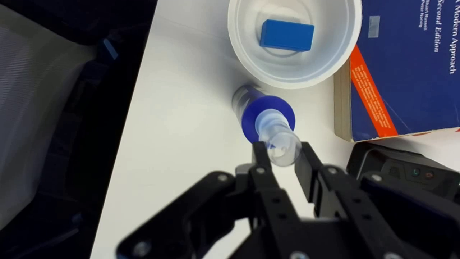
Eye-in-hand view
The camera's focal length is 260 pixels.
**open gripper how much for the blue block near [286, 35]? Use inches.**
1.3 inches

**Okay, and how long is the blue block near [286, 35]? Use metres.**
0.063 metres

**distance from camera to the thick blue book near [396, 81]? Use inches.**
13.5 inches

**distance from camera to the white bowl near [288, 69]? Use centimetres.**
35.1 centimetres

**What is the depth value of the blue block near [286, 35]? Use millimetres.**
327 millimetres

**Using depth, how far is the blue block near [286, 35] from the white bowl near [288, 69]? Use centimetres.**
4.5 centimetres

